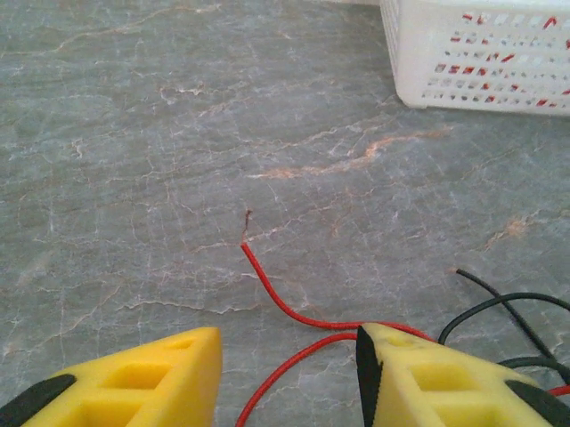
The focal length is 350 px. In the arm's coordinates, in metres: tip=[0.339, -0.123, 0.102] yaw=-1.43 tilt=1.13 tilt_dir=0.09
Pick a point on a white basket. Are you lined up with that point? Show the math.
White basket: pixel (495, 55)
Where the gripper would land if it went straight down: (268, 408)
Offset right in the image ≈ 0.150 m
Offset up in the image ≈ 0.210 m
Image right, in the arm's axes = (cos(yaw), sin(yaw)) = (cos(-1.43), sin(-1.43)) = (0.140, -0.990)
Image up, in the arm's axes = (-sin(yaw), cos(yaw)) = (0.990, 0.140)
Move = offset right × image right + offset up × image up = 0.150 × (0.140, -0.990) + 0.210 × (0.990, 0.140) = (0.229, -0.119) m
Target = tip + move = (0.339, -0.123) + (0.229, -0.119) = (0.568, -0.242) m
Length of the move = √(0.229² + (-0.119)²) = 0.258 m
Lined up (within 0.02 m)? 0.258 ≥ 0.02, so no
